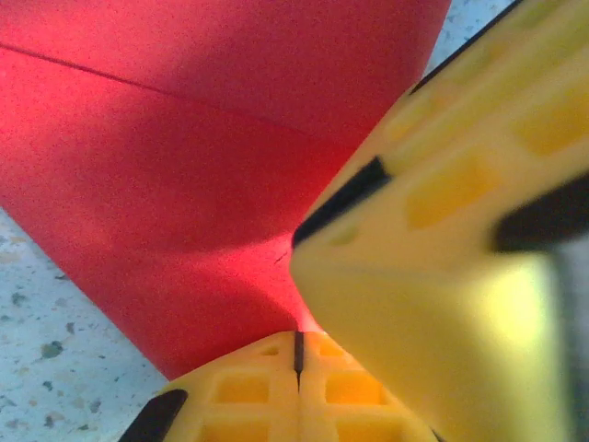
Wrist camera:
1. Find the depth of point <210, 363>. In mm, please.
73 mm.
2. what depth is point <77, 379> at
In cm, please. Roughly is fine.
7 cm.
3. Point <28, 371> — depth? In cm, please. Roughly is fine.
7 cm.
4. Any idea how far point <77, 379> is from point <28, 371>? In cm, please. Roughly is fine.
1 cm.
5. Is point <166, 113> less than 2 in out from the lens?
No.
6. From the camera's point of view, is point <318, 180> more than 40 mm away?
Yes.
